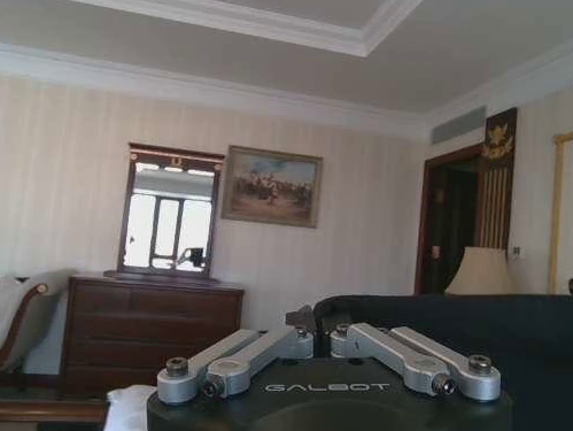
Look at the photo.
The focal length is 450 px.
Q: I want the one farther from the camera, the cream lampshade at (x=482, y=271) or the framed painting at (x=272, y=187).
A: framed painting
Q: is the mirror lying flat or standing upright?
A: standing upright
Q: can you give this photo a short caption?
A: robot gripper in a traditionally furnished room
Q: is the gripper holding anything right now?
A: it doesn't look like it's holding anything.
